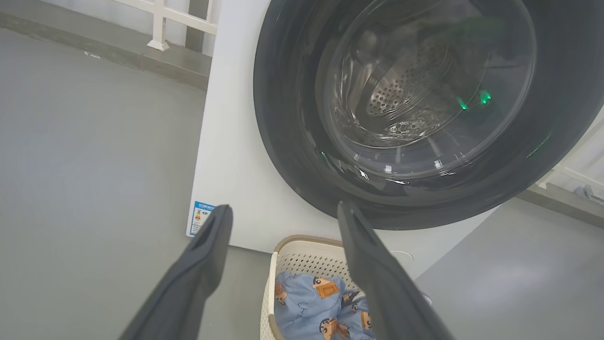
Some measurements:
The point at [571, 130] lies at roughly 37 cm from the camera.
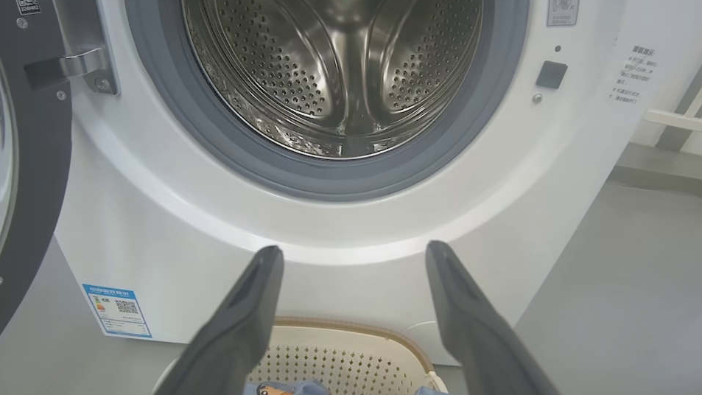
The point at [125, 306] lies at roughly 47 cm from the camera.
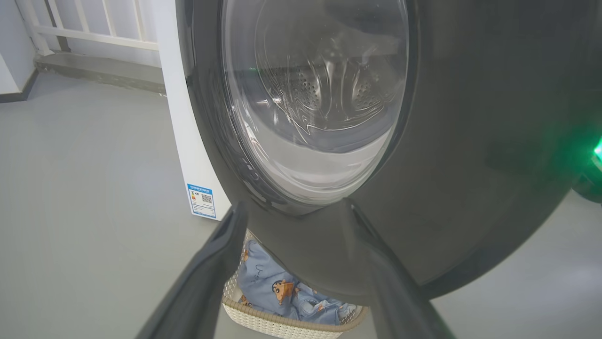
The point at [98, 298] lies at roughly 44 cm from the camera.
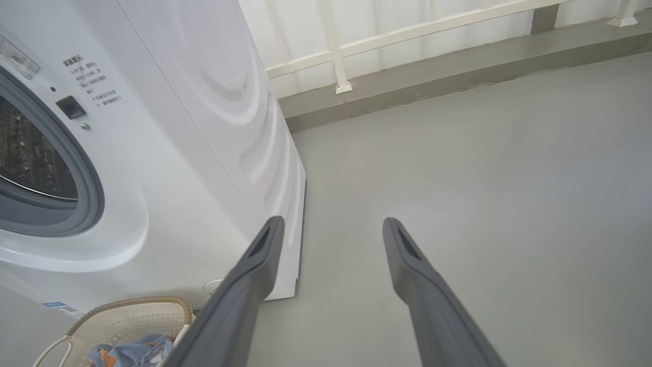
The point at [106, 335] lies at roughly 48 cm from the camera.
